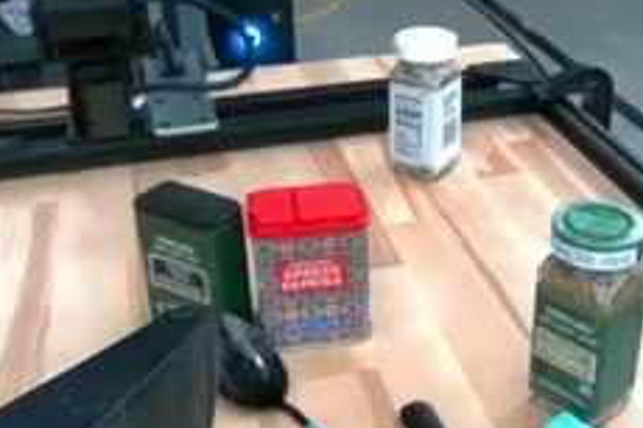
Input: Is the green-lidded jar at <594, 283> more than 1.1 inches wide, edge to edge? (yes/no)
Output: Yes
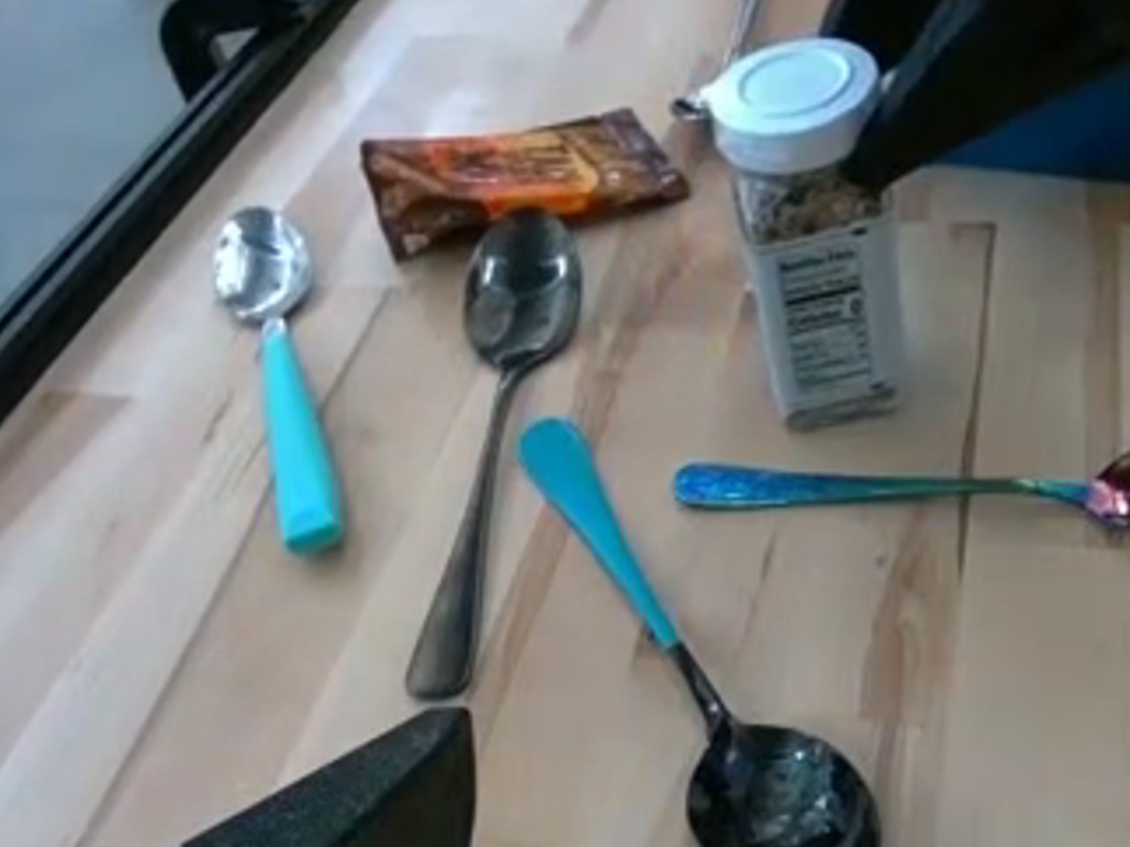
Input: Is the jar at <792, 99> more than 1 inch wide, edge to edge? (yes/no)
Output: Yes
